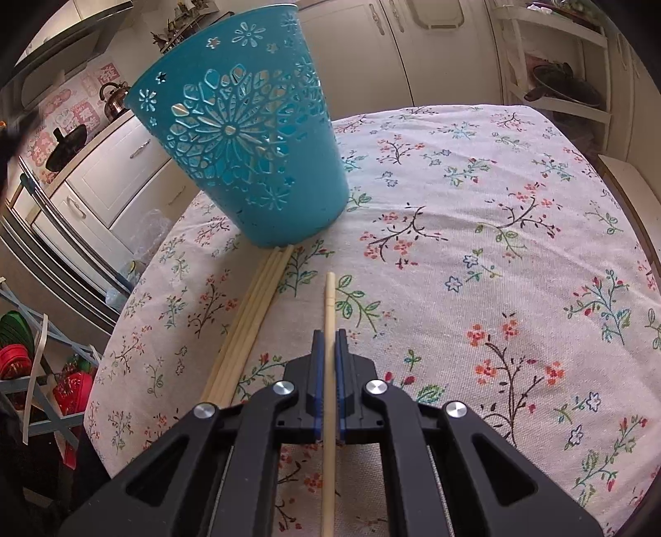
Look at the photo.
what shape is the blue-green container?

Tapered cylinder, like a bucket

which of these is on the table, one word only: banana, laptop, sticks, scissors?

Sticks

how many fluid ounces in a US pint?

There are 16 US fluid ounces in a US pint.

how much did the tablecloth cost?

I can't tell the tablecloth's price from a photo.

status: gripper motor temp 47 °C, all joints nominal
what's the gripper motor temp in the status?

The gripper motor temp is 47 °C.

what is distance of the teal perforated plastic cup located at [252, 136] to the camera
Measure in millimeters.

120

